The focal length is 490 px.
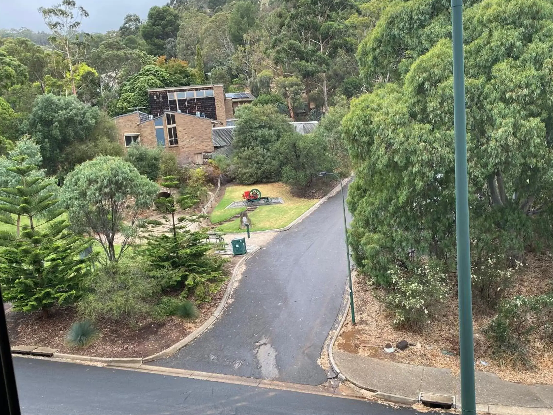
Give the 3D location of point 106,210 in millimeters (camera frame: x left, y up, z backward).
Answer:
(5439, -98, -16173)

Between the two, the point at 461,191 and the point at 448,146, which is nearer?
the point at 461,191

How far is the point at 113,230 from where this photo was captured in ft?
53.3

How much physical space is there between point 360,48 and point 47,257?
36.6 ft

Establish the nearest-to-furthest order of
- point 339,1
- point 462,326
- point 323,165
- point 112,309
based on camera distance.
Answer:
1. point 462,326
2. point 112,309
3. point 323,165
4. point 339,1

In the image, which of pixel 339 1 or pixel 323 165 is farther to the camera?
pixel 339 1

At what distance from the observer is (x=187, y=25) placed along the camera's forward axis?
74642mm

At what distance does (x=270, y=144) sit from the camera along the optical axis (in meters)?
35.4

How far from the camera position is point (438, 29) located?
12.6 metres

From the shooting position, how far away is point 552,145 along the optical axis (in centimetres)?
1100

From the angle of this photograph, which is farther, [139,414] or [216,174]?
[216,174]

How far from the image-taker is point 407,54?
552 inches

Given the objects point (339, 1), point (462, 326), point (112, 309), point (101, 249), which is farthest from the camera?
point (339, 1)

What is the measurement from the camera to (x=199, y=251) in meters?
16.9

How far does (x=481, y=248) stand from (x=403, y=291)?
2.36m

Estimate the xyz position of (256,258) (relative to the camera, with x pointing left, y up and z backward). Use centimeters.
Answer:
(83, -212, -2056)

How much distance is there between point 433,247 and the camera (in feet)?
45.6

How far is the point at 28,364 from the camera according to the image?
13139mm

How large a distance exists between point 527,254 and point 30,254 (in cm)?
1548

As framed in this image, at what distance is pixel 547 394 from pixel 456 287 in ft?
14.8

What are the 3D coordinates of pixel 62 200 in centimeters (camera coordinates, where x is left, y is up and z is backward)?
(664, 21, -1569)

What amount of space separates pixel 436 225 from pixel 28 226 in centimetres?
1263

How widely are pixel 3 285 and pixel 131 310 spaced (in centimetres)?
396
